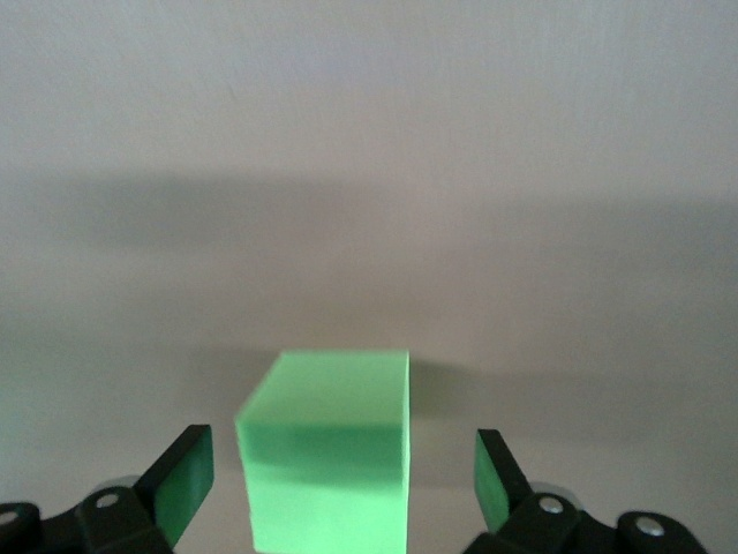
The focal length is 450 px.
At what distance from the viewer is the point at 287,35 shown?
0.159 metres

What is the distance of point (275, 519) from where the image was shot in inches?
6.25

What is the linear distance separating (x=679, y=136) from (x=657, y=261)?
0.048 metres

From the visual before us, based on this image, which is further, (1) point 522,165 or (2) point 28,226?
(2) point 28,226

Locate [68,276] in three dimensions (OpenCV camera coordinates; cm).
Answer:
(-14.1, -0.3, 20.5)

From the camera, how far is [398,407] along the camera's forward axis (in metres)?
0.152

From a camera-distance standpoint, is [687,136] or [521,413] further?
[521,413]

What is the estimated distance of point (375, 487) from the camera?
0.149 meters

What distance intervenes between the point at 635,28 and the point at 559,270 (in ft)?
0.288

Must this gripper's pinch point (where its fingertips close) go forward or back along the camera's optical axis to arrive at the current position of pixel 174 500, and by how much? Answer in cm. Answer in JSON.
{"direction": "back", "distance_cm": 4.2}

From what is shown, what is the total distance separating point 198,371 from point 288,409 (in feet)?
0.282

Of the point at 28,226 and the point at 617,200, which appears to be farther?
the point at 28,226

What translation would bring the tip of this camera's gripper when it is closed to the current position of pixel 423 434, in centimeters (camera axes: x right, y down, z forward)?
(3.5, 1.2, 5.2)

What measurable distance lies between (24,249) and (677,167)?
0.905 feet

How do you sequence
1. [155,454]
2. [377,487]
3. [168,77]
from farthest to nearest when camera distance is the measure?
[155,454] → [168,77] → [377,487]

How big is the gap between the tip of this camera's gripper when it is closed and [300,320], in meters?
0.062

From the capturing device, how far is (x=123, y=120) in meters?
0.177

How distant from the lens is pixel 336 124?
0.552 ft

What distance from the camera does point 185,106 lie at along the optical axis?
172 mm

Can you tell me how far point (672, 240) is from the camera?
17.4cm

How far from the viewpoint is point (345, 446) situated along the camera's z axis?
14.4 cm

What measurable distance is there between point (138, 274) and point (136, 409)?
0.077 m

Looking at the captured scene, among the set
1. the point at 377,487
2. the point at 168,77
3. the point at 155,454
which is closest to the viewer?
the point at 377,487

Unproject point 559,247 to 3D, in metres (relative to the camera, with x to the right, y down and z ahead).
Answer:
(0.075, -0.014, 0.178)

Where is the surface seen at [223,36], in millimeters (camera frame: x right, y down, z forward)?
(-55, -90, 162)

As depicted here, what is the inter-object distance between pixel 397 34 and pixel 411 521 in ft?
0.755

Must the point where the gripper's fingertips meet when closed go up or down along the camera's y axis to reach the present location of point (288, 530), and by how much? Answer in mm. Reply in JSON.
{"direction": "down", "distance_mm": 27}
